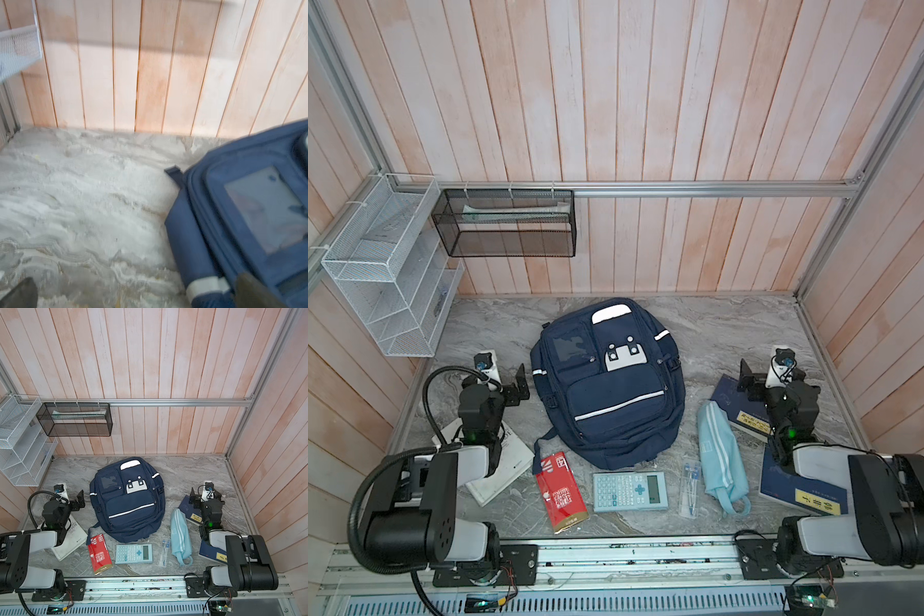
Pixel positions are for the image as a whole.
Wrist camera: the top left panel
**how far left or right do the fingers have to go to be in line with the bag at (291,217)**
15.5 centimetres right

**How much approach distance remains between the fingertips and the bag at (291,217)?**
9.5 centimetres

